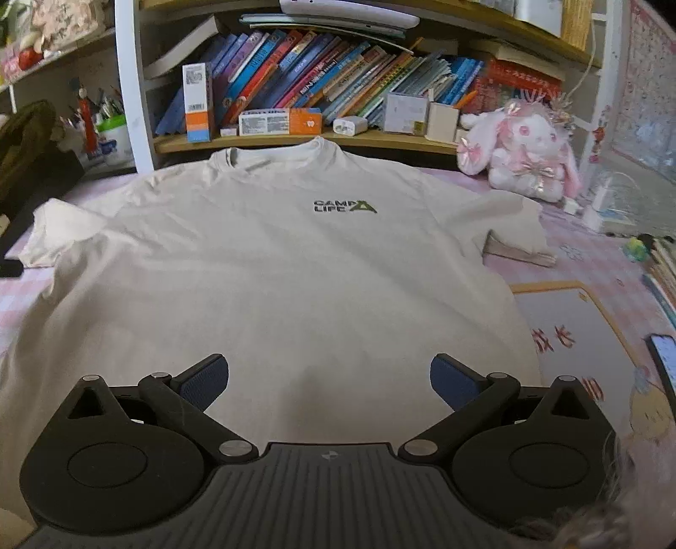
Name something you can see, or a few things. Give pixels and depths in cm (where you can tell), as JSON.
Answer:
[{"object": "pink plush rabbit", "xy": [524, 152], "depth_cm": 41.7}, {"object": "phone", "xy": [663, 359]}, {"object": "low bookshelf", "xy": [320, 101], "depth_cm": 52.1}, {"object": "cream T-shirt", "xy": [275, 270], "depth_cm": 28.5}]

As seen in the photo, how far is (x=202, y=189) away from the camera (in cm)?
41.0

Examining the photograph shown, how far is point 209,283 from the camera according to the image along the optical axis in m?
0.270

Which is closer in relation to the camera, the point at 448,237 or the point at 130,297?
the point at 130,297

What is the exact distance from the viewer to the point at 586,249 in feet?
1.171

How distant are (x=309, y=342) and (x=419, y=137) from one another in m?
0.479

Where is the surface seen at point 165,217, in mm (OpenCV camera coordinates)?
(-197, -79, 346)

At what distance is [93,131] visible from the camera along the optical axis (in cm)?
44.6

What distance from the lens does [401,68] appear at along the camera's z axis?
477mm

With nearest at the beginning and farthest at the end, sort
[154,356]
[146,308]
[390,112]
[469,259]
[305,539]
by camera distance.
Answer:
[305,539] < [154,356] < [146,308] < [469,259] < [390,112]

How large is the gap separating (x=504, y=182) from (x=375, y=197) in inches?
9.47

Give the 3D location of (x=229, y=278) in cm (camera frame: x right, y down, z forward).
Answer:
(-8.7, -0.3, 27.4)

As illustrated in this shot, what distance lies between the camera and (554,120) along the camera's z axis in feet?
1.264

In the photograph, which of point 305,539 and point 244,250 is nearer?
point 305,539

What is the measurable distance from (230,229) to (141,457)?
1.017ft

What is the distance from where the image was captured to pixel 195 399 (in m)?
0.097

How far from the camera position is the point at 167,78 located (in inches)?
18.06

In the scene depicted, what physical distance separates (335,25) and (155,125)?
0.385m
